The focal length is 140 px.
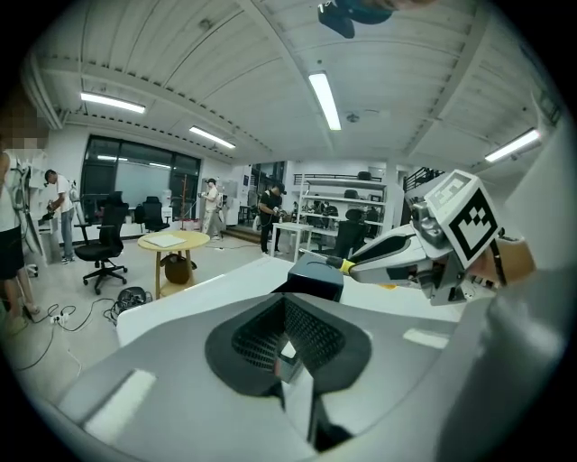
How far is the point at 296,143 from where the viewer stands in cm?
339.3

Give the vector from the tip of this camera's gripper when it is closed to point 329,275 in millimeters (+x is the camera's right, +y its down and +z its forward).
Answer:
(121, 82, 255)

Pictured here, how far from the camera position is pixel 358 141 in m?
2.68

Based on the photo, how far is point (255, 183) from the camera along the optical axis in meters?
5.84

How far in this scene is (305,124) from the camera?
2.46m

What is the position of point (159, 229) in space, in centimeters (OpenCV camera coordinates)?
(-300.1, 3.2, 257.9)

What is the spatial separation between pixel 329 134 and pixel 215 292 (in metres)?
3.35

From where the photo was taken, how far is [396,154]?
2533 millimetres

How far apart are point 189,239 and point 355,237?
74.62 inches

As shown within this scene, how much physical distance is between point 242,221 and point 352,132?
16.206 feet

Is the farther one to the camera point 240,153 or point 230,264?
point 240,153

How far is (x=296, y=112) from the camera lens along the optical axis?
208.4cm

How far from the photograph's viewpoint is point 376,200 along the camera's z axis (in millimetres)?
2659

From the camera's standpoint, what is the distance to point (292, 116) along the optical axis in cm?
222.7

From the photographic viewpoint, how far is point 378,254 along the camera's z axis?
187 mm

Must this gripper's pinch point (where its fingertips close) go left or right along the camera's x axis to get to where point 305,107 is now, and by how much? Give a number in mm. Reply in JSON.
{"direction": "right", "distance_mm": 359}

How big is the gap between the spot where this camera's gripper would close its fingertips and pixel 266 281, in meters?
0.36

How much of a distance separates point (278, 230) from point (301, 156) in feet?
8.11

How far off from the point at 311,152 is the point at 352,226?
2.89 metres

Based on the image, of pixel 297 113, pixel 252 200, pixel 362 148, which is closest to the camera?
pixel 297 113

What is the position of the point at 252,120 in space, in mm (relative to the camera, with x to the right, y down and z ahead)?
(-672, -2312, 2424)

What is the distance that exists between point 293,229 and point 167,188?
414.5 cm

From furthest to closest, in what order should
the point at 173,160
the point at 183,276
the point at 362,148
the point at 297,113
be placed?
1. the point at 173,160
2. the point at 362,148
3. the point at 297,113
4. the point at 183,276

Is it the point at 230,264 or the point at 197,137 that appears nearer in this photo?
the point at 230,264

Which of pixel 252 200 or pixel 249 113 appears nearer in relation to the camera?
pixel 249 113

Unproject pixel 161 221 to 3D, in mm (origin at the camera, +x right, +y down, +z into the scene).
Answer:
(-3158, -176, 2805)

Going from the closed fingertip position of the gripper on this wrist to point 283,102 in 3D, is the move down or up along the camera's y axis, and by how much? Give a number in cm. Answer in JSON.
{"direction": "up", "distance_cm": 221.5}
